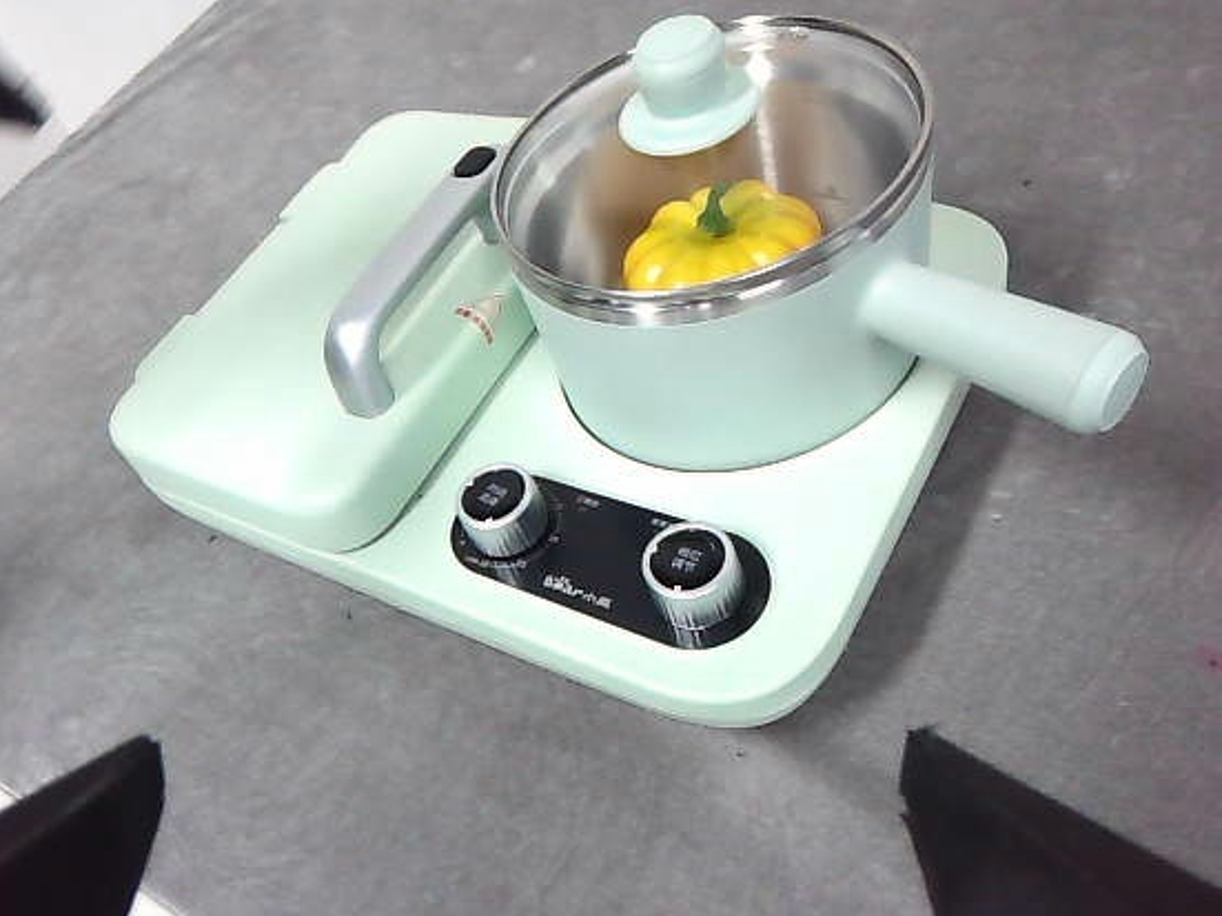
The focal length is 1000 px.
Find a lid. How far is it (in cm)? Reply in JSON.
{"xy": [830, 120], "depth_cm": 37.7}
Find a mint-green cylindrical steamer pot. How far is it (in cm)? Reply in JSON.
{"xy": [746, 369], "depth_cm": 34.0}
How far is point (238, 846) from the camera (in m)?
0.422
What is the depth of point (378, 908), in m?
0.386
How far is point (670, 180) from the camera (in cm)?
40.7
